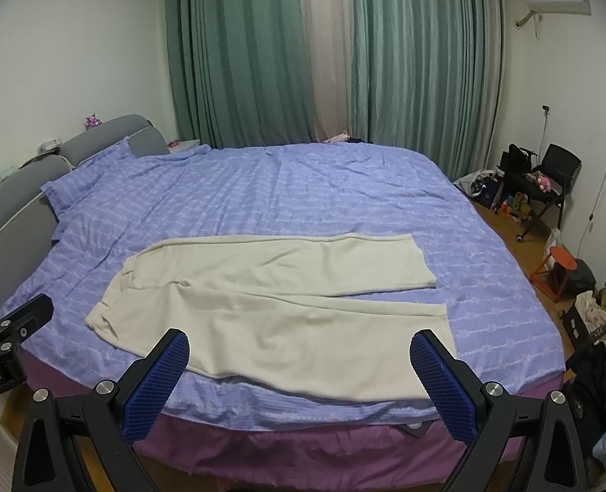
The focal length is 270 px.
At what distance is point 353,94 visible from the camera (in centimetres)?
210.9

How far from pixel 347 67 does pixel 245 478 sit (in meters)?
2.66

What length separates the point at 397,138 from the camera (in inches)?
89.57

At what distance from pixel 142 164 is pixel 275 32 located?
5.550 ft

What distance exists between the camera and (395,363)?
477 mm

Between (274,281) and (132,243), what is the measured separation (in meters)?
0.58

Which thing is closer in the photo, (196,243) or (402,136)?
(196,243)

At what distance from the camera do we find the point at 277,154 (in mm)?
1534

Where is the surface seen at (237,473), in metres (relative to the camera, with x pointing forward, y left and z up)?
(0.429, 0.146, -0.510)

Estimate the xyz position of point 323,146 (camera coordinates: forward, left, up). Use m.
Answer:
(1.647, -0.131, 0.637)

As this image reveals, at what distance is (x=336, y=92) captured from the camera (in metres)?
2.12

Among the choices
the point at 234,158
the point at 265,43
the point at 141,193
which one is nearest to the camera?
the point at 141,193

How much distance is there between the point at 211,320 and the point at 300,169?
907mm

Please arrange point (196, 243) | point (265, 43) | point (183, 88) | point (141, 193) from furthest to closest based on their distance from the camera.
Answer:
point (183, 88), point (265, 43), point (141, 193), point (196, 243)

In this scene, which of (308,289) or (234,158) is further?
(234,158)

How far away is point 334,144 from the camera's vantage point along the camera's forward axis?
170.3cm

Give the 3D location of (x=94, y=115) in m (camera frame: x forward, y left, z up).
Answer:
(1.301, 1.464, 0.934)

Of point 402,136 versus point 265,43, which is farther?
point 402,136

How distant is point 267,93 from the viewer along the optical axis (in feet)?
7.16

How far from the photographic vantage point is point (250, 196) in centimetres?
104.2

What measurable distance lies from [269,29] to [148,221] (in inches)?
79.79

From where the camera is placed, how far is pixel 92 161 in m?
1.09

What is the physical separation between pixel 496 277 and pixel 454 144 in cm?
214.5
